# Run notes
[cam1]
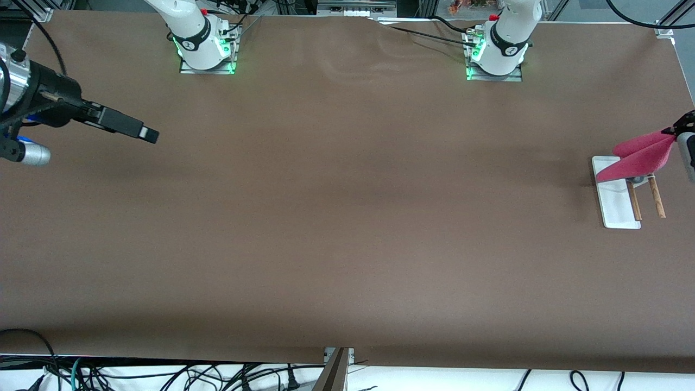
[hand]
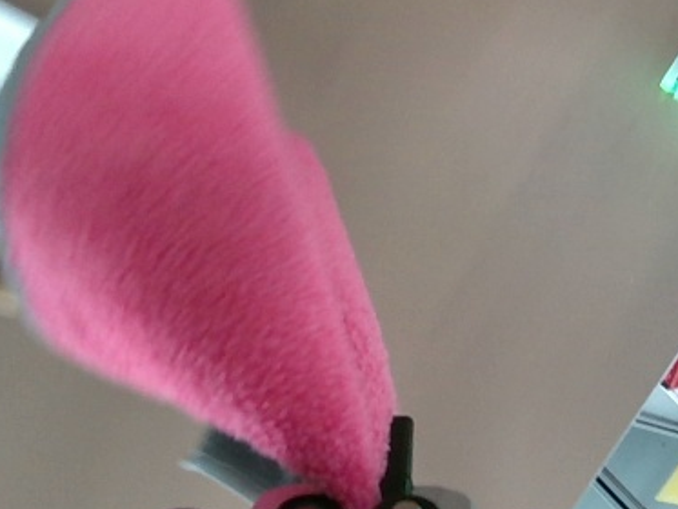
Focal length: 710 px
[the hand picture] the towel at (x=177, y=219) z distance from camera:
6 in
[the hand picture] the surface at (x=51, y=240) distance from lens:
6 in
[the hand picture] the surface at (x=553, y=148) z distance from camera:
20 in
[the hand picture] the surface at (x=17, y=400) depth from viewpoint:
17 in
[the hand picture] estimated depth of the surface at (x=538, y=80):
19 in
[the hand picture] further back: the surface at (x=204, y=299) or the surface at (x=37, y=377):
The surface at (x=37, y=377)
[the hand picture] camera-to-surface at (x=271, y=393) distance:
5 in
